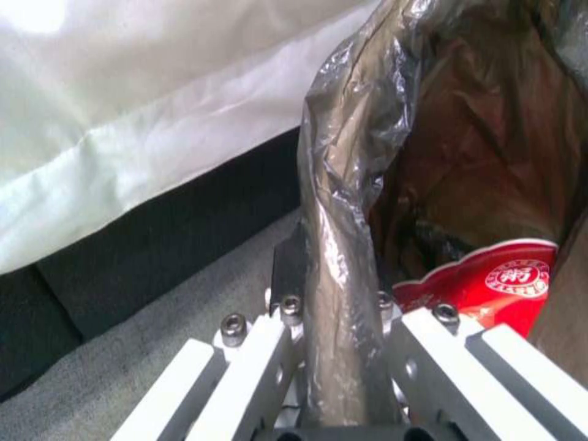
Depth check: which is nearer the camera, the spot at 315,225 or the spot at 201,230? Pretty sure it's the spot at 315,225.
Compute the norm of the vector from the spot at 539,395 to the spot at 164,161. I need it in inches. Estimated: 5.6 inches.
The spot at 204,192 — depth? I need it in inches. Somewhere near 8.0 inches.
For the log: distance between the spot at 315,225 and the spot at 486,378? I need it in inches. Looks like 2.3 inches.
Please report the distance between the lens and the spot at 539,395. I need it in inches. Maybe 2.6 inches.
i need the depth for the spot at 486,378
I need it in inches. I'd estimate 2.7 inches.
